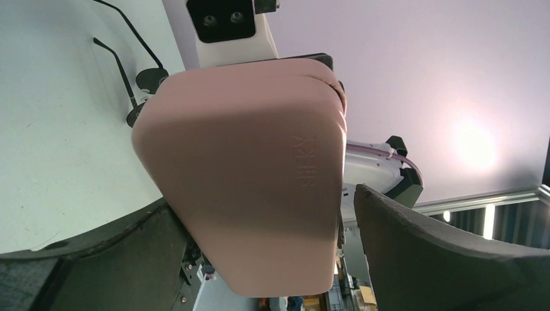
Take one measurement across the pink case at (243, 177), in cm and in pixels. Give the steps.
Actual span ~ 6.7 cm
Edges: (152, 177), (341, 177)
Span in pixels = 341 - 152 = 189 px
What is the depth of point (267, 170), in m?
0.096
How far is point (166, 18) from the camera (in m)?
0.637
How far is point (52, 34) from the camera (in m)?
0.323
